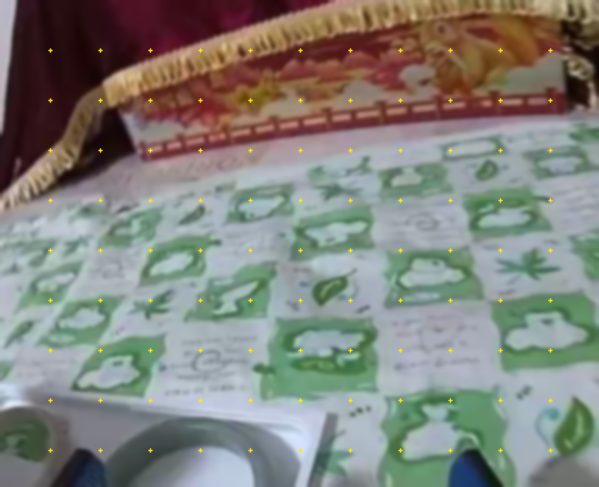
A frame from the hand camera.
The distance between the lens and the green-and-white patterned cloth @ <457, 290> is 23.1 centimeters.
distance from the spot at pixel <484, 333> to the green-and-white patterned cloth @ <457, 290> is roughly 3.2 centimeters
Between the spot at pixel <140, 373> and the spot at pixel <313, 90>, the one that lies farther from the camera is the spot at pixel <313, 90>.
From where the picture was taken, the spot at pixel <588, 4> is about 30.7 centimeters away.
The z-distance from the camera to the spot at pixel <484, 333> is 20.2 centimeters.
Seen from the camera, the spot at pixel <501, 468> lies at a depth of 15.1 centimeters.
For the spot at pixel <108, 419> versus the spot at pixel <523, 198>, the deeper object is the spot at pixel <523, 198>.
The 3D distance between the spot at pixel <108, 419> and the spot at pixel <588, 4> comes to 38.0 centimeters.
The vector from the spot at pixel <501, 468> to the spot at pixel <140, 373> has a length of 15.5 centimeters.
